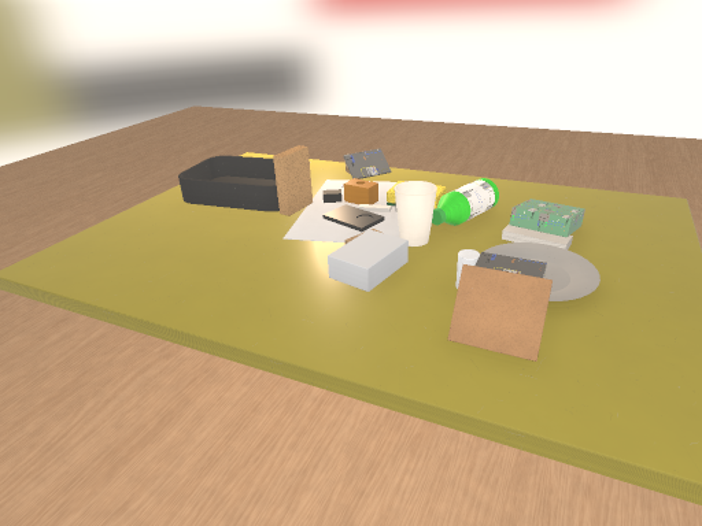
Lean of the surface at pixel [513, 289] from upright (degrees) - 34 degrees
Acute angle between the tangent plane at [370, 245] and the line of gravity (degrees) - 90 degrees
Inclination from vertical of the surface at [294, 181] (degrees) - 0 degrees
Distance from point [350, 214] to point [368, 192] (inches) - 2.8 inches
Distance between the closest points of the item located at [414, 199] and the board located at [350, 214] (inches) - 2.8 inches
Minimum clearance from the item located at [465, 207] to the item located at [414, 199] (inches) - 0.7 inches
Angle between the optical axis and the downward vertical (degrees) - 61 degrees
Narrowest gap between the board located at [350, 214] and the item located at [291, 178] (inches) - 2.7 inches
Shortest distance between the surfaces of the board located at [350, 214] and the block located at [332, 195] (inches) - 1.3 inches
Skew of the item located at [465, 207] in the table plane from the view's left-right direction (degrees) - 43 degrees
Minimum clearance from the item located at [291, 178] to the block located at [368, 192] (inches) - 2.7 inches
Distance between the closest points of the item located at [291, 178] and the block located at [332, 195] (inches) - 0.9 inches
